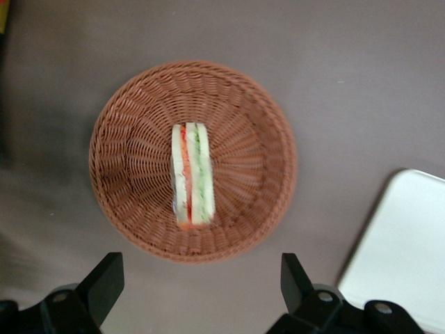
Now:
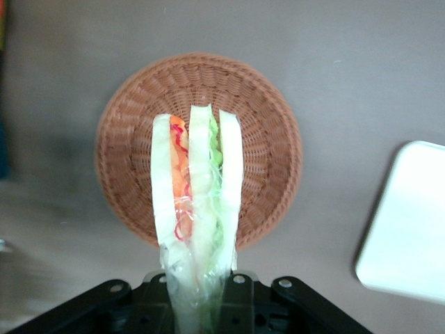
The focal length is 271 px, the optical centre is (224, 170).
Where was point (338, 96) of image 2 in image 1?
[338, 116]
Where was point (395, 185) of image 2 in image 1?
[386, 210]
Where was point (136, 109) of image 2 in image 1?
[135, 110]
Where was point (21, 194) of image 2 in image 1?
[12, 182]
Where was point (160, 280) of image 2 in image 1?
on the gripper
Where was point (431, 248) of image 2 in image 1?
[414, 274]
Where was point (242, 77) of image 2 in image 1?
[244, 89]
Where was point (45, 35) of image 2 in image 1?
[50, 26]
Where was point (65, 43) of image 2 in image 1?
[70, 35]
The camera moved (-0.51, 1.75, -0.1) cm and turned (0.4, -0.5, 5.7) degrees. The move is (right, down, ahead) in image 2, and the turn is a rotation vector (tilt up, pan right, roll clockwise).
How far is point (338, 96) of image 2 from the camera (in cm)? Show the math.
In image 1: (338, 116)
Lens distortion: small
With the camera's turn undone = (338, 116) rotated by (-0.4, 0.5, -5.7) degrees = (335, 107)
Shift in y = 107 - 96 = 11 px
Pixels from centre = 107 - 170 = -63 px
Depth = (focal length · move down - pixels from centre · move ahead) / shift = (271 · 1.75 - (-63) · (-0.1)) / 11 = (474.25 - 6.3) / 11 = 467.95 / 11 = 42.5 cm
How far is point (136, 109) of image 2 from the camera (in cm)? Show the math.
In image 1: (135, 110)
Lens distortion: small
With the camera's turn undone = (135, 110) rotated by (-0.4, 0.5, -5.7) degrees = (132, 121)
Shift in y = 121 - 109 = 12 px
Pixels from centre = 121 - 170 = -49 px
Depth = (focal length · move down - pixels from centre · move ahead) / shift = (271 · 1.75 - (-49) · (-0.1)) / 12 = (474.25 - 4.9) / 12 = 469.35 / 12 = 39.1 cm
